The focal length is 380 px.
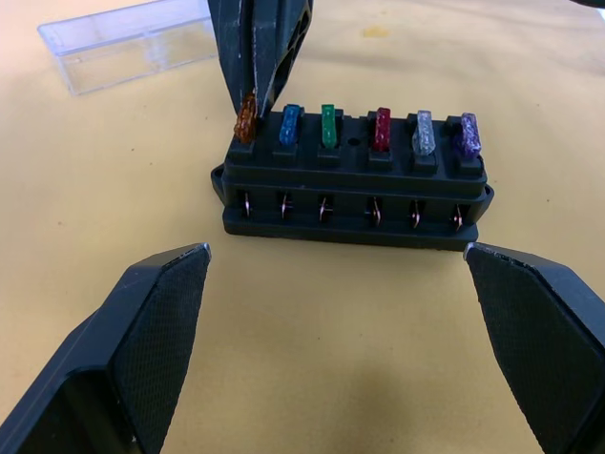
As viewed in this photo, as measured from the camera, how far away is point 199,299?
3.75 inches

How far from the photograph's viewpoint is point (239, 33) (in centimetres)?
12.6

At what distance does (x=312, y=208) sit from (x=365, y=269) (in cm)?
3.0

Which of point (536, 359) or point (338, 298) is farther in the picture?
point (338, 298)

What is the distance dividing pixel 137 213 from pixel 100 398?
0.105 m

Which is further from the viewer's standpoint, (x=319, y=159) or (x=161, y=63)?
(x=161, y=63)

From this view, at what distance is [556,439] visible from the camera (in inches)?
2.57

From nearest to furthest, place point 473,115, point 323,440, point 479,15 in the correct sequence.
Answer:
1. point 323,440
2. point 473,115
3. point 479,15

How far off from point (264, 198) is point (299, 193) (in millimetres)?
13

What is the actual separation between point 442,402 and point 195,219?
0.354 ft

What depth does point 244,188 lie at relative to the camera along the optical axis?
133mm

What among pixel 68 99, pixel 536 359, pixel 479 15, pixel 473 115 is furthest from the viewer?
pixel 479 15

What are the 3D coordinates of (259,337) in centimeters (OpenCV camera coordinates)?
(-1.4, 3.5, 11.9)

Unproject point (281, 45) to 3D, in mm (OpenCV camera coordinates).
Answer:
(-7, -62, 127)

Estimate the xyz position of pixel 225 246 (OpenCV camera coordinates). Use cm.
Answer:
(-2.9, 0.7, 14.3)

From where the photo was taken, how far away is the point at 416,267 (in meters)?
0.139

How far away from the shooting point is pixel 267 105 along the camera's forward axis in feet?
0.449

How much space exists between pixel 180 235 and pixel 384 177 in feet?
0.260

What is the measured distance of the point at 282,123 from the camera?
0.136 metres

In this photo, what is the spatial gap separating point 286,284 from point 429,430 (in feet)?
0.204

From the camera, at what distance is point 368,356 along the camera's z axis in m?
0.115

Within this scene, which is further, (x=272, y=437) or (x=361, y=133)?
(x=361, y=133)

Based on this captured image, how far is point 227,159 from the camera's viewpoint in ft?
0.426
